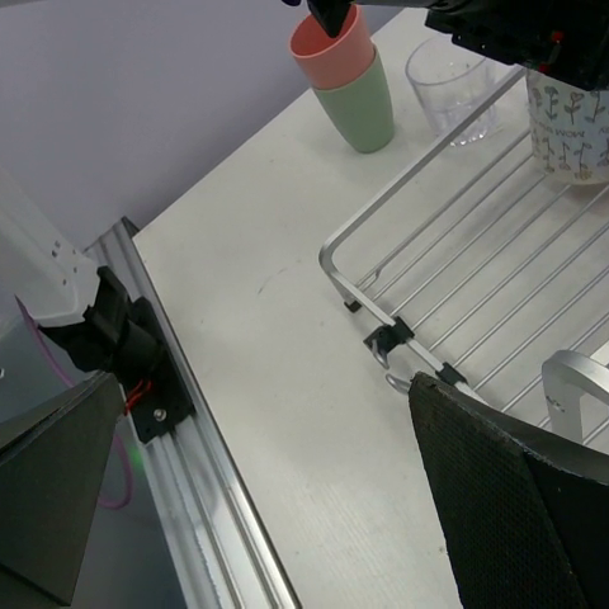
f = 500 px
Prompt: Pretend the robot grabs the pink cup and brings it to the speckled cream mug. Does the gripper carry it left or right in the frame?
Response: Right.

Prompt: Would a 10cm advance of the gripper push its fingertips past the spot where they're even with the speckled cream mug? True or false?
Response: False.

